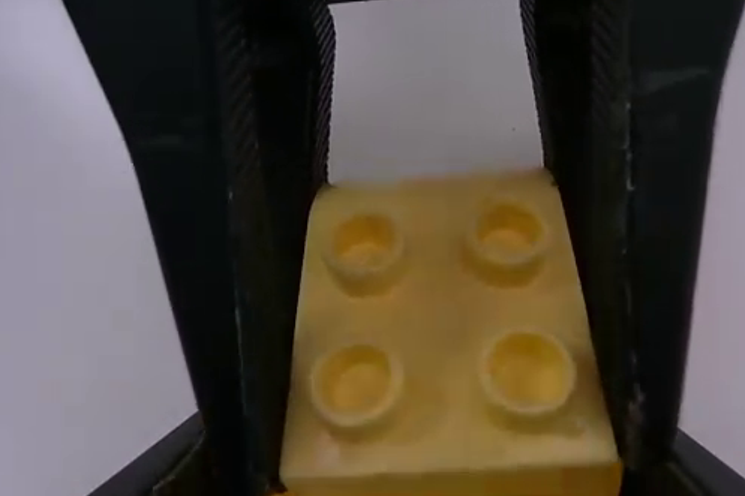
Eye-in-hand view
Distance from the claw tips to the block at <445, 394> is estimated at 4 centimetres.
